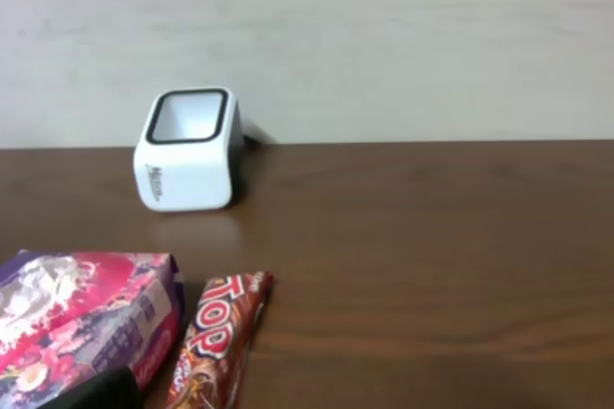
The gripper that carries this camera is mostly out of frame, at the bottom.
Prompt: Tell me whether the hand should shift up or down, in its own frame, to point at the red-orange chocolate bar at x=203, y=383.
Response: down

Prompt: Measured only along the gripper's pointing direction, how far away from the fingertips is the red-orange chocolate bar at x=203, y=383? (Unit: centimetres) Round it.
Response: ~14 centimetres

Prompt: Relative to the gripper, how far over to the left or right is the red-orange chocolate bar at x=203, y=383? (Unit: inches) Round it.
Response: left by 4 inches

